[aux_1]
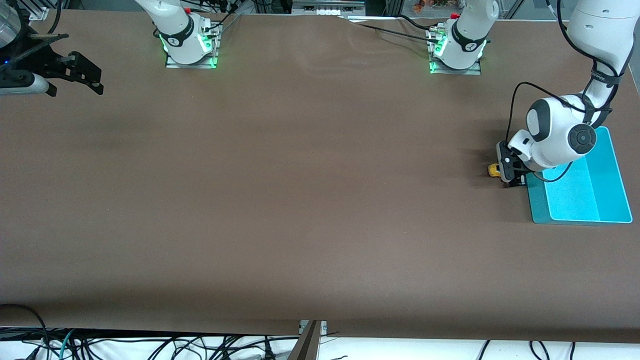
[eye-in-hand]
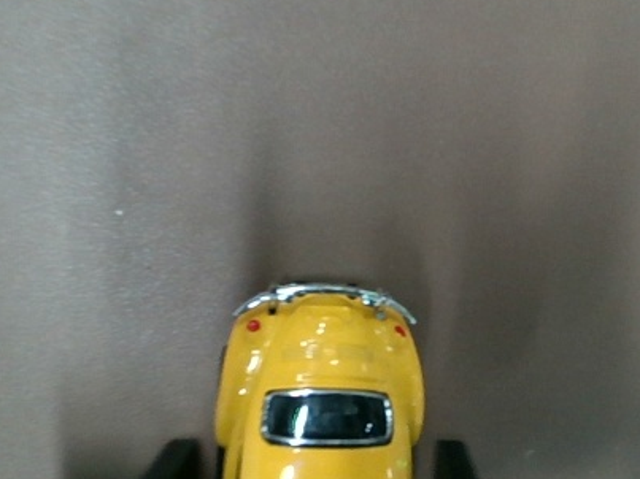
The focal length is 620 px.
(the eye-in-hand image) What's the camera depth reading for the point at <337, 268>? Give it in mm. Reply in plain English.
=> Estimated at 150 mm.
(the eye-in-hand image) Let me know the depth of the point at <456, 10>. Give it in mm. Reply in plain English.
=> About 146 mm.
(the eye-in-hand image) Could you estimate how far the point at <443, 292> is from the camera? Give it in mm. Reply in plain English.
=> 153 mm, roughly.
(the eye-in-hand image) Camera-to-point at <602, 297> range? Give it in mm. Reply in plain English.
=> Roughly 156 mm from the viewpoint.
